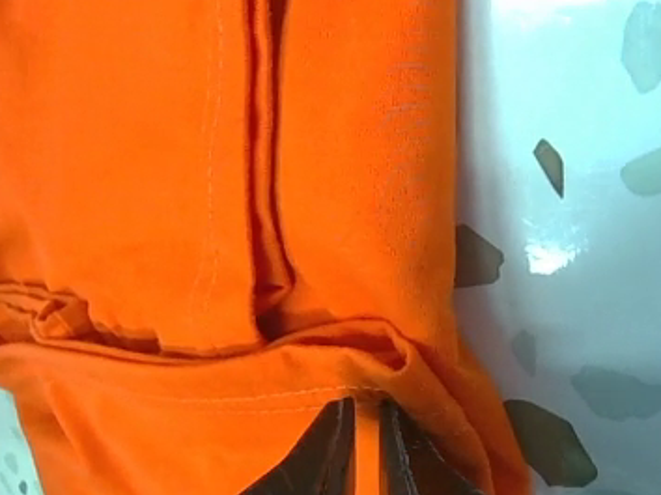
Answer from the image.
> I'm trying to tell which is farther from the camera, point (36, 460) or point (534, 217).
point (36, 460)
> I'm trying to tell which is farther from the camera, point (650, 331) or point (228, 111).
point (228, 111)
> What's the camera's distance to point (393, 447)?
approx. 12.2 cm
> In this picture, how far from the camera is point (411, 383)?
approx. 12.9 cm
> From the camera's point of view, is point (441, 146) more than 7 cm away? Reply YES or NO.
YES
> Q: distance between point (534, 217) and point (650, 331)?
approx. 2.6 cm
